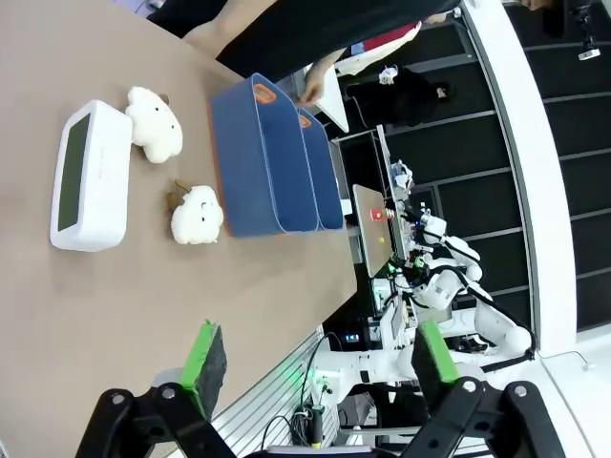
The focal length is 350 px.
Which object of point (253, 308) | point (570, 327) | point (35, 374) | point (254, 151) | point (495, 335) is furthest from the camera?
point (570, 327)

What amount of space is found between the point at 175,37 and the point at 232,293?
43.6 centimetres

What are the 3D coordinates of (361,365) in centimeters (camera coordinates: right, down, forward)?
(18.1, 42.3, 105.0)

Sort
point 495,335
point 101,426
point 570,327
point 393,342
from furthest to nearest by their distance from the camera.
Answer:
1. point 570,327
2. point 393,342
3. point 495,335
4. point 101,426

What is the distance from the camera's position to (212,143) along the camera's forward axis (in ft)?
1.813

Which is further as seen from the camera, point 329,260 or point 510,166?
point 510,166

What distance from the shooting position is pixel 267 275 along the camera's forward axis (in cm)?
65.3

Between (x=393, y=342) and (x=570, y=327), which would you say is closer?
(x=393, y=342)

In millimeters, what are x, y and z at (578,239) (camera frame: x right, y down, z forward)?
(3570, 62, 3531)

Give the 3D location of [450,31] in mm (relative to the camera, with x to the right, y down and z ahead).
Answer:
(1938, -2702, 3790)

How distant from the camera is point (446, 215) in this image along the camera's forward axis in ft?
13.883

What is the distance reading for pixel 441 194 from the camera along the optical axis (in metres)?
4.208

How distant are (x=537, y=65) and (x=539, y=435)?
16.294 ft

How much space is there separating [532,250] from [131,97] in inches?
183.67

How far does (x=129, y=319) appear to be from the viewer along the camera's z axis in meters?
0.341

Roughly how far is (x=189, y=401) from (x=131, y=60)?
0.461 meters

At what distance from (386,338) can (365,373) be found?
4.007ft

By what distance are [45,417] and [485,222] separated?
15.151 ft

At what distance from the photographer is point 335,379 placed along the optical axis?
1.064 metres

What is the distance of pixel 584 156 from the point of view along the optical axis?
3.342 metres

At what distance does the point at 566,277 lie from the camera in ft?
11.889

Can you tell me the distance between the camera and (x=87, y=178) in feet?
0.807

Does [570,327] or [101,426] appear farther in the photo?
[570,327]
